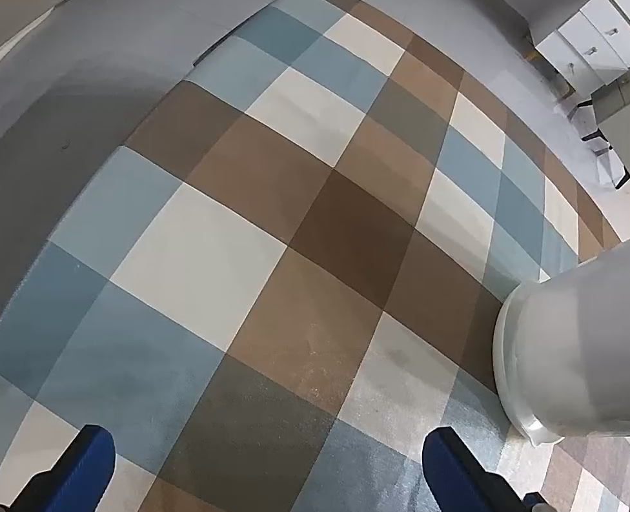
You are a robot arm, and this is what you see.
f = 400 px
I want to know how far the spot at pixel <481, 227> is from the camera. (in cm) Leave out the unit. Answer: 28.2
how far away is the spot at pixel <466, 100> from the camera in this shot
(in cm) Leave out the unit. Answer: 34.9
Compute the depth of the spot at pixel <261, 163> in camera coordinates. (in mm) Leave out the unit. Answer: 220
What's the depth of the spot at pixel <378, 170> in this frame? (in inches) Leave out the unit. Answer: 10.1
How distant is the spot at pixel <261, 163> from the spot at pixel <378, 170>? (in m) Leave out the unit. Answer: 0.080
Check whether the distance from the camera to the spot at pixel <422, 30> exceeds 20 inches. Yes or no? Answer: yes
